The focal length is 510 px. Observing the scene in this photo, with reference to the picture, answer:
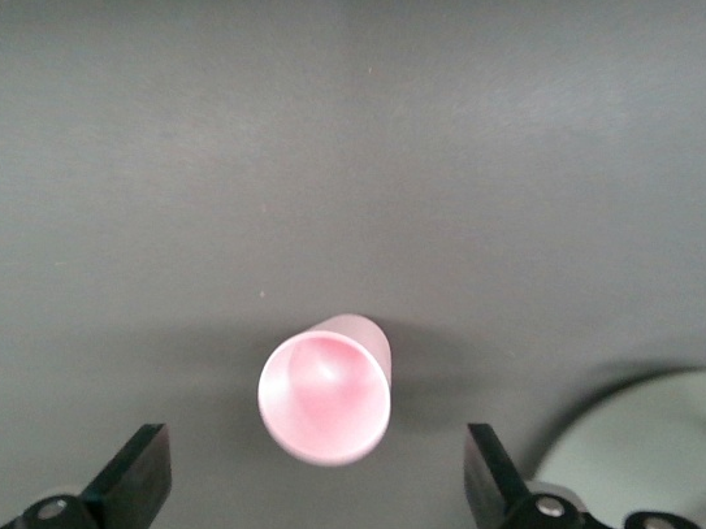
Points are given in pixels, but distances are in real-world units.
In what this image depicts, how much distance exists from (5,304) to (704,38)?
0.530 m

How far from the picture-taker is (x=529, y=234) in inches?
13.33

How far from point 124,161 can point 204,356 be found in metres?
0.157

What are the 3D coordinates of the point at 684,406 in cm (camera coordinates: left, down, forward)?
(-18.0, 7.7, 27.6)

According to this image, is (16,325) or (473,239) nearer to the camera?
(473,239)

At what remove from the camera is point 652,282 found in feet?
1.092

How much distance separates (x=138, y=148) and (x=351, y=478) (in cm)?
29.2

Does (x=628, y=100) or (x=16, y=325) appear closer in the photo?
(x=628, y=100)

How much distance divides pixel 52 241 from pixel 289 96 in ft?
0.710

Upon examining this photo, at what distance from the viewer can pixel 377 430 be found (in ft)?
0.838

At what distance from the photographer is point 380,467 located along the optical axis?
1.226 feet

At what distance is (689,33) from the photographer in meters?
0.311

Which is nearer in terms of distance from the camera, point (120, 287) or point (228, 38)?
point (228, 38)

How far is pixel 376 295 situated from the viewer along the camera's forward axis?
0.357 meters

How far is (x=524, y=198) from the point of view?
0.336 meters

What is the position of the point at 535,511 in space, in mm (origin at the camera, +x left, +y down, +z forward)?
(-38, 51, 105)

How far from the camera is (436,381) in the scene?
1.181 ft

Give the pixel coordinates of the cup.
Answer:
(324, 393)
